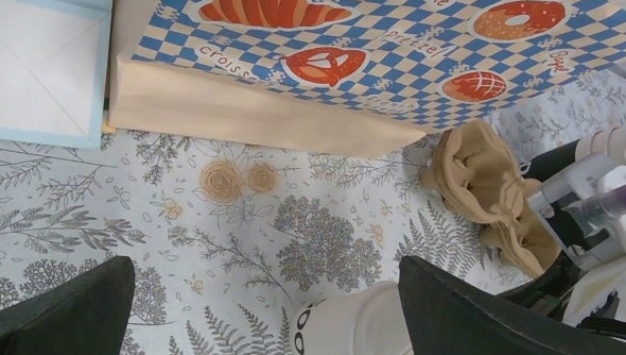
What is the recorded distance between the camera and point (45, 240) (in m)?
0.320

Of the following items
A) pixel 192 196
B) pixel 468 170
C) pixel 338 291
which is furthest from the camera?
pixel 468 170

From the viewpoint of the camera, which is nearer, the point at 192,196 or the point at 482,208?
the point at 192,196

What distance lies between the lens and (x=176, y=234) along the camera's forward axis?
37.3 centimetres

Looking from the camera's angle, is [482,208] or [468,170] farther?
[468,170]

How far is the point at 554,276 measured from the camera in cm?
27.3

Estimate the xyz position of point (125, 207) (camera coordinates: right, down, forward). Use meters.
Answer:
(-0.152, 0.024, 0.356)

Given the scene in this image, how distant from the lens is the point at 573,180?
19.2 cm

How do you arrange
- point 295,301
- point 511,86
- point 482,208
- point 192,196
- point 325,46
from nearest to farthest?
point 325,46, point 511,86, point 192,196, point 295,301, point 482,208

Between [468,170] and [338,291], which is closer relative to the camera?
[338,291]

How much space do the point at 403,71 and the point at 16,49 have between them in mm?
279

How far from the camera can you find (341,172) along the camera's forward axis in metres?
0.480

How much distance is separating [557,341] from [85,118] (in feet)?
1.164

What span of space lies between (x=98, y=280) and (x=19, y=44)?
294mm

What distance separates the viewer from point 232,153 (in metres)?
0.420

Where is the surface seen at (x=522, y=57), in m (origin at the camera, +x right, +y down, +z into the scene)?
(0.131, -0.075, 0.301)

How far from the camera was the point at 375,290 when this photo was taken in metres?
0.330

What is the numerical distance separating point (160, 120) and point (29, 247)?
0.447 ft

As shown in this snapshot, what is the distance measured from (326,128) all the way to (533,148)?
0.398 metres

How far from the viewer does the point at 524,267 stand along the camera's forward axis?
0.520 metres

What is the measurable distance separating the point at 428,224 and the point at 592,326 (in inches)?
12.44

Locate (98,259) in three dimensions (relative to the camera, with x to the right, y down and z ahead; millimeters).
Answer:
(-166, 63, 336)

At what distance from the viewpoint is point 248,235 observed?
1.340 feet
